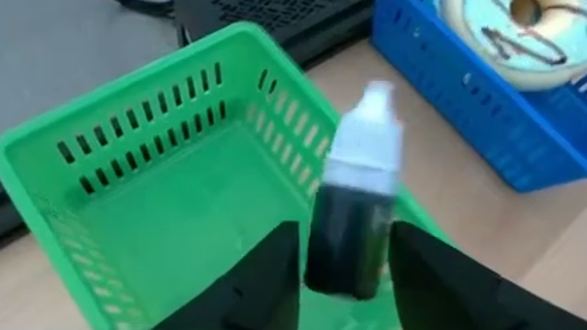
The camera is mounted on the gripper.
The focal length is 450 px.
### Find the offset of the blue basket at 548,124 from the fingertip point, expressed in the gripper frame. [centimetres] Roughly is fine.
Right: 10 centimetres, then up: 0 centimetres, then forward: 9 centimetres.

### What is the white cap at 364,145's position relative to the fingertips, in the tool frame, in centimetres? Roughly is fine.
Right: 0 centimetres, then up: 2 centimetres, then back: 0 centimetres.

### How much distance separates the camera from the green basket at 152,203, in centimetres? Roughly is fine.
20 centimetres.

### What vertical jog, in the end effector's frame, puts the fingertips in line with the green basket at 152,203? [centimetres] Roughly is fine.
Down: 3 centimetres.

